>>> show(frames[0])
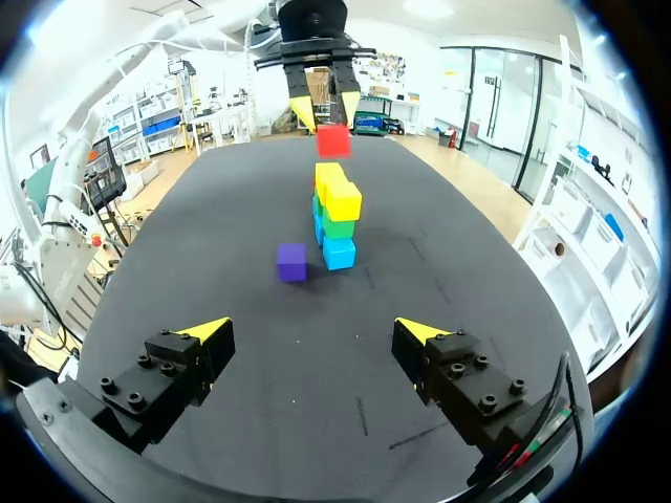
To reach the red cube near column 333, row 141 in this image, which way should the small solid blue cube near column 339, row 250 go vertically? up
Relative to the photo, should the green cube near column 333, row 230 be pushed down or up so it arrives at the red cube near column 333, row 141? up
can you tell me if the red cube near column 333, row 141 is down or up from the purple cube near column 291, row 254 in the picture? up
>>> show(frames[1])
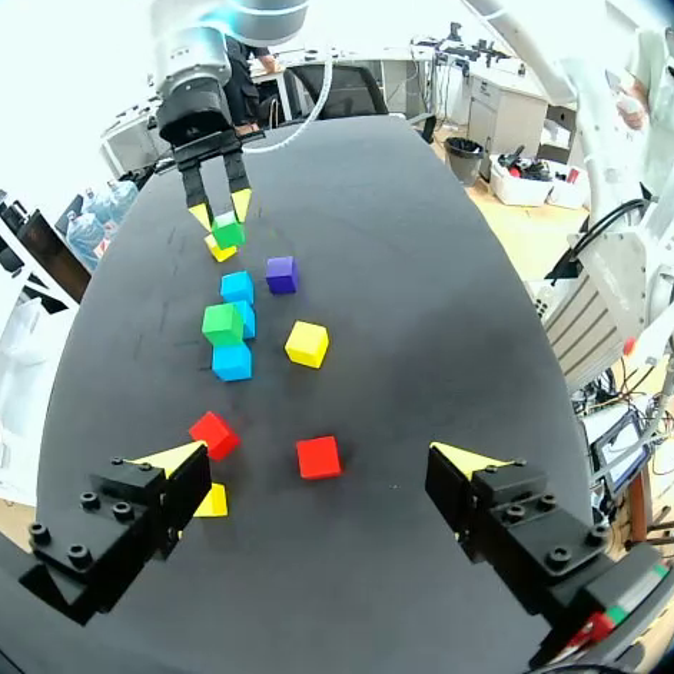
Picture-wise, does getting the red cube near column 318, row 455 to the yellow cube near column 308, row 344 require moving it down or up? up
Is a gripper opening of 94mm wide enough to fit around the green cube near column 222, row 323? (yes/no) yes
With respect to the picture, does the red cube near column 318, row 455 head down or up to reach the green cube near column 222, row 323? up
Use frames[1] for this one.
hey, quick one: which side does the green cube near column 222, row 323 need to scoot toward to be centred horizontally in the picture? right
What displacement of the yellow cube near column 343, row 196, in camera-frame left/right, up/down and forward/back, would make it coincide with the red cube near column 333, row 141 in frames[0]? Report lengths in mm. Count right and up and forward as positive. (-10, 51, -18)
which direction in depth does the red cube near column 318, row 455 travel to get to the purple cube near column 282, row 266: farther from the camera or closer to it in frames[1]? farther
